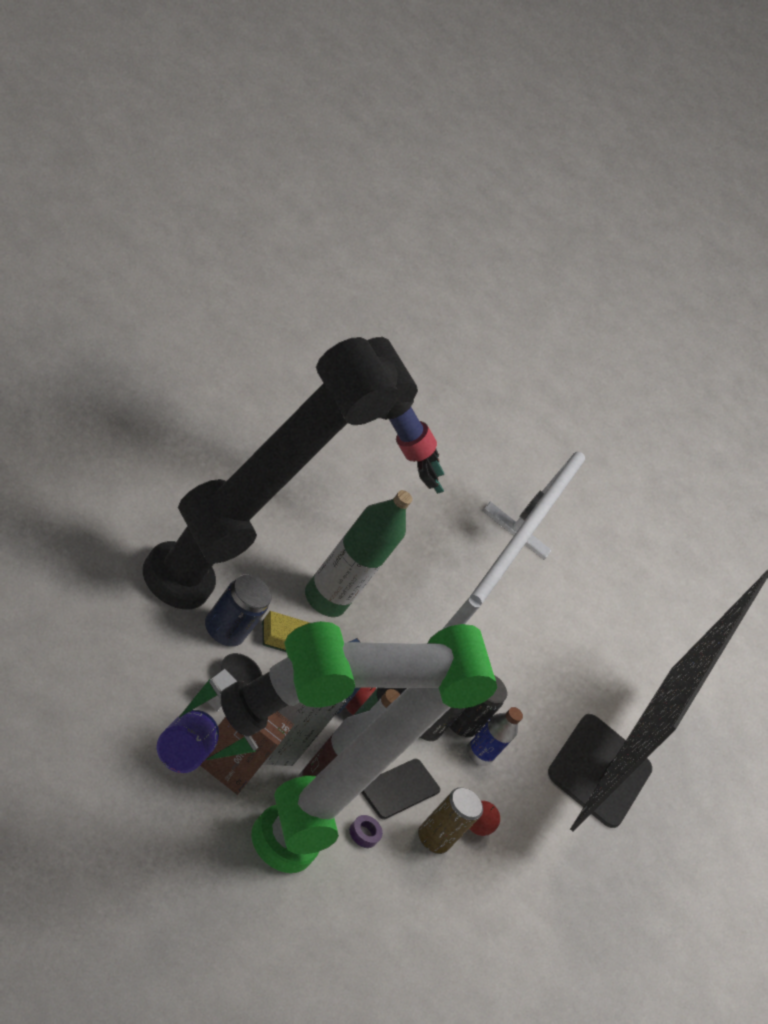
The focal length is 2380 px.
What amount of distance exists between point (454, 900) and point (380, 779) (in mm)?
252

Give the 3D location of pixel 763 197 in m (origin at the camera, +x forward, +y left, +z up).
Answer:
(6.174, -0.986, 0.817)

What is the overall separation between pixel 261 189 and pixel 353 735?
160.1cm

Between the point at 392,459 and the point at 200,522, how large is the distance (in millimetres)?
753

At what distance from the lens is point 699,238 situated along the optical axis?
232.00 inches

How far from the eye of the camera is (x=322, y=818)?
3.909 m

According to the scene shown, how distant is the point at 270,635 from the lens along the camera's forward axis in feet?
14.002

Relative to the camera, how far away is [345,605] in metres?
4.401

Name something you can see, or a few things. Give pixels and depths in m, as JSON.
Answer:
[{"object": "bowl", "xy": [241, 667], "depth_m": 4.220}, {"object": "phone", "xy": [400, 789], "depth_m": 4.219}]

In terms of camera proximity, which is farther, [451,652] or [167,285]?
[167,285]

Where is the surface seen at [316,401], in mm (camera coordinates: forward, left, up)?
(3996, 113, 186)

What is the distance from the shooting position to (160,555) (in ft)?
13.955

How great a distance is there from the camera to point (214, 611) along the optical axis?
421.6 cm

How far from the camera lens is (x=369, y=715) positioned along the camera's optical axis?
3.957m

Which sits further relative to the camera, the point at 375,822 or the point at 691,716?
the point at 691,716

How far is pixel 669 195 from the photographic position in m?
5.951

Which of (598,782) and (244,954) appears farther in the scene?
(598,782)

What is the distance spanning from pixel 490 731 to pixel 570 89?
2285mm
